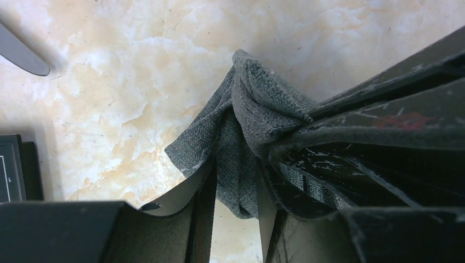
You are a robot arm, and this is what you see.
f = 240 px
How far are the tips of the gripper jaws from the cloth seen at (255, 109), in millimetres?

63 mm

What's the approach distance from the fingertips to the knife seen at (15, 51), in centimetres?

7.3 cm

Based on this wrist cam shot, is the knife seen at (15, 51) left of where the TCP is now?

yes

